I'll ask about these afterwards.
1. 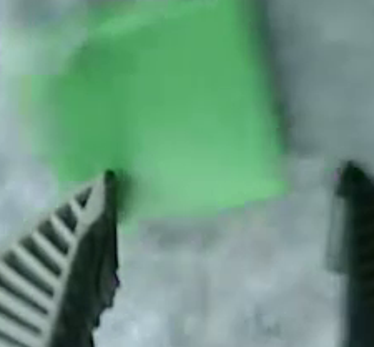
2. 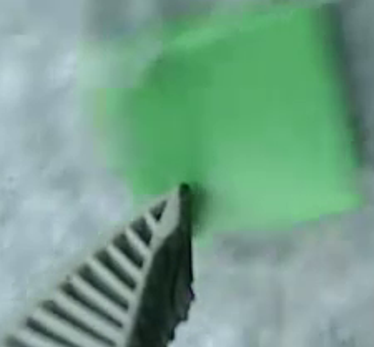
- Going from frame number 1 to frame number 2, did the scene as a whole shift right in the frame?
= yes
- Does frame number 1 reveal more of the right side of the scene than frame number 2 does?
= yes
